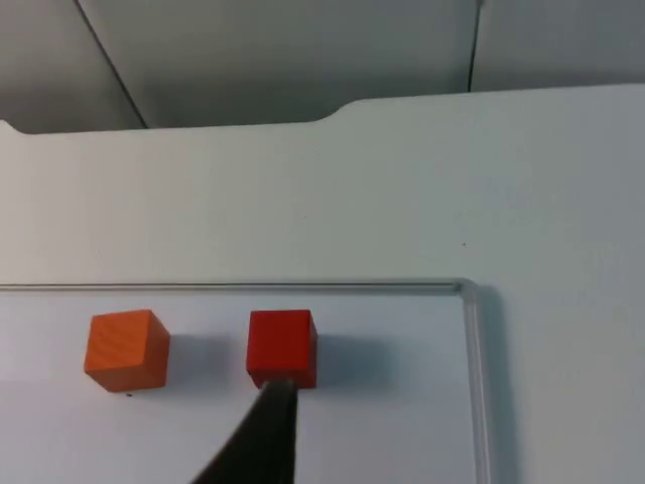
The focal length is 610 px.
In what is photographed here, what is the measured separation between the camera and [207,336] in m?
0.55

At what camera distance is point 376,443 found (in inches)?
18.91

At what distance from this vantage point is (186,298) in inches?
22.45

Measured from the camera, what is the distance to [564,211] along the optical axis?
0.57 metres

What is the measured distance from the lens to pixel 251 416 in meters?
0.10

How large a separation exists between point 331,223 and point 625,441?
0.31 m

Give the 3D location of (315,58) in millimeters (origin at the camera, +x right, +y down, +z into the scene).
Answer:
(-6, -218, 668)

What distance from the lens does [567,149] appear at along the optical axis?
60.4 centimetres

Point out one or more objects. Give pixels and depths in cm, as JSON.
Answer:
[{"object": "red cube", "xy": [281, 345], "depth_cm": 47.4}, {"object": "orange cube", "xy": [126, 349], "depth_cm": 48.8}]

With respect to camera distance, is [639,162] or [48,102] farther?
[48,102]

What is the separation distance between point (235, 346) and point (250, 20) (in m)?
0.33

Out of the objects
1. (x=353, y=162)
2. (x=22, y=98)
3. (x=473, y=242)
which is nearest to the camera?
(x=473, y=242)

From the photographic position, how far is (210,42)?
2.160 ft

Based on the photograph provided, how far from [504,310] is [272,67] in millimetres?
366

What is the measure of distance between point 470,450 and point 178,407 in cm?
23.8

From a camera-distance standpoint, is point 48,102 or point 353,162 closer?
point 353,162

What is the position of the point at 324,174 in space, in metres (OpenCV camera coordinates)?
(0.003, -0.087, 0.629)

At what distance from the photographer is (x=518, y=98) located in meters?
0.64
